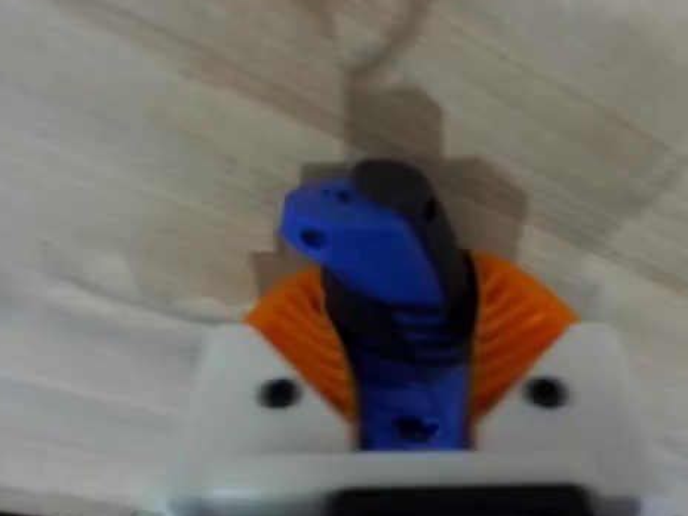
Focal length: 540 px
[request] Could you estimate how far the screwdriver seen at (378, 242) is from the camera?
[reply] 16.2 cm.
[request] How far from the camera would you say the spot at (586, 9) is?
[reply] 14.5 cm.
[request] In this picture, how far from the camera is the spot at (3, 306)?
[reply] 20.1 cm.
